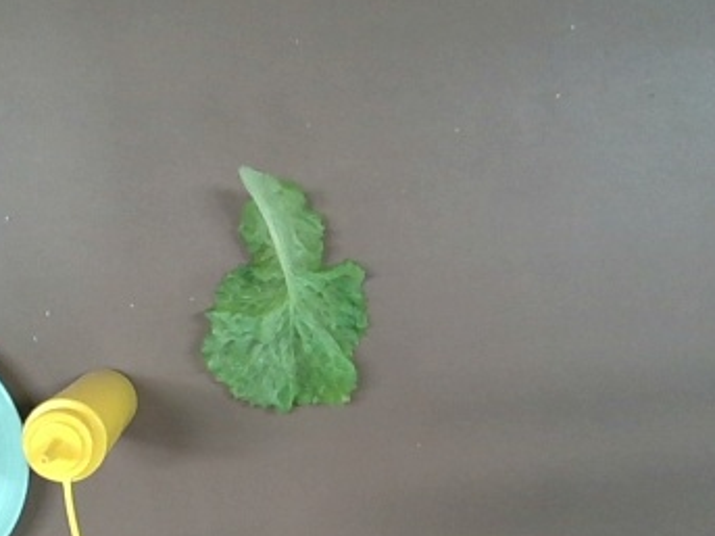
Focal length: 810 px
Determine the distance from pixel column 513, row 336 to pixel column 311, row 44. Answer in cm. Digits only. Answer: 24.9
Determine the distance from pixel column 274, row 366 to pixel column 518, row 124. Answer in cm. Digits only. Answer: 23.8
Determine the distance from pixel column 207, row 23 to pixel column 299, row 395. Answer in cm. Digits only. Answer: 26.4
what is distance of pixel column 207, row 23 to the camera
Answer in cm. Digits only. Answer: 56.3
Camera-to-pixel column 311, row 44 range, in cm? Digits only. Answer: 57.3
